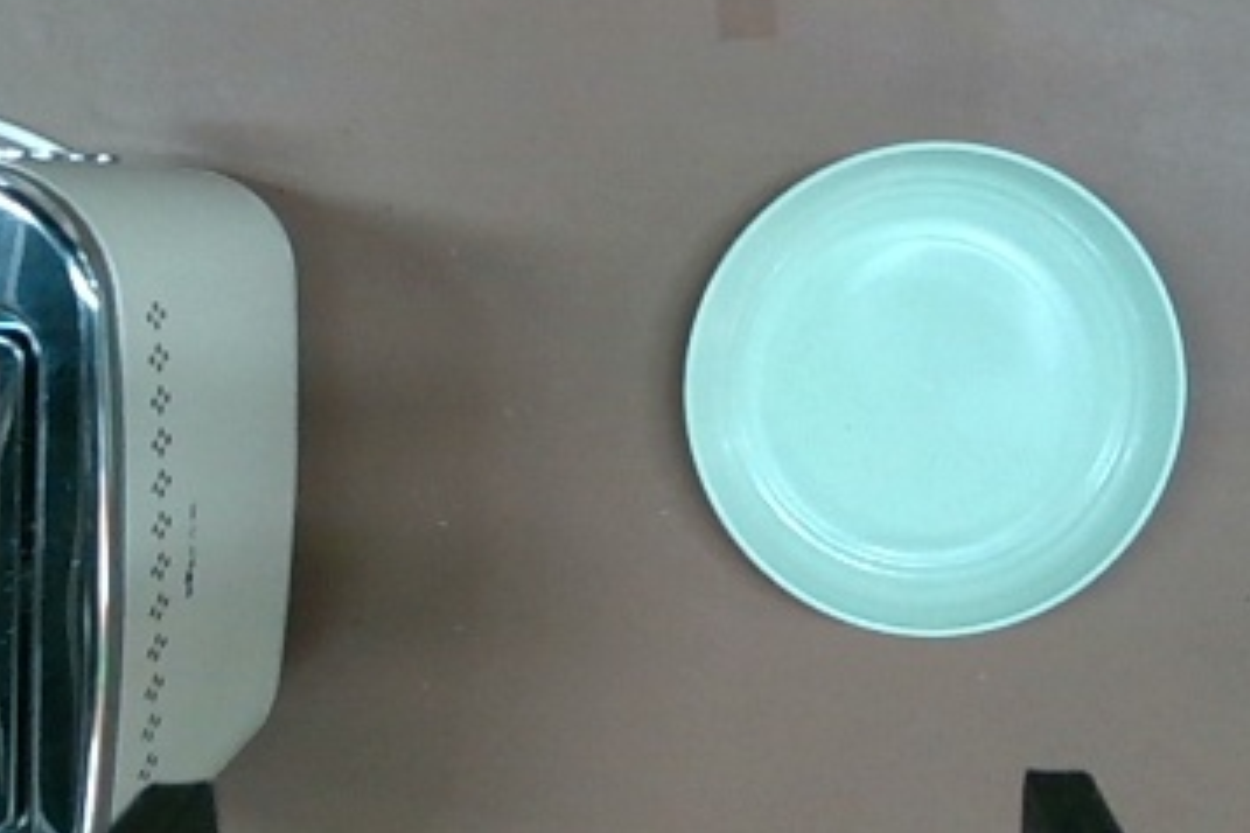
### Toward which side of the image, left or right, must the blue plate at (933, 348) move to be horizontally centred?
Left.

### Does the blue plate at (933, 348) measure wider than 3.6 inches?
Yep.

